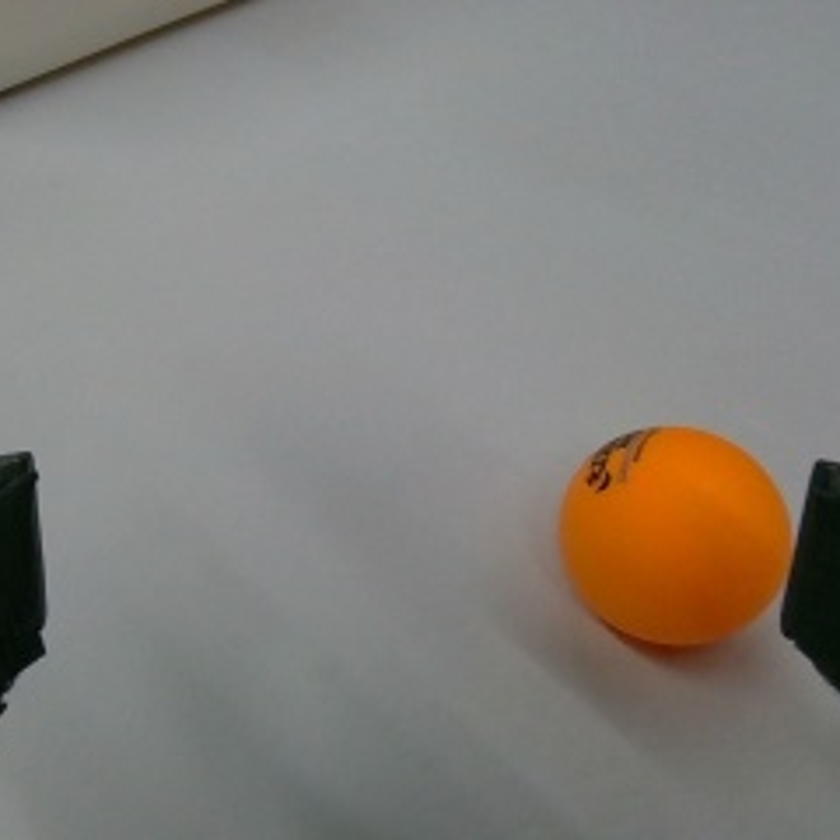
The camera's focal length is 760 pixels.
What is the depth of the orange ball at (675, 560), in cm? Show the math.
Actual size ≈ 3.8 cm
Opposite edges: (675, 428), (675, 645)
Size in pixels = 645 - 428 = 217 px
Depth = focal length · actual size / size in pixels = 760 · 3.8 / 217 = 13.3 cm
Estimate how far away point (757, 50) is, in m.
0.302
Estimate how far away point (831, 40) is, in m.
0.304
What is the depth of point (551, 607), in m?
0.154
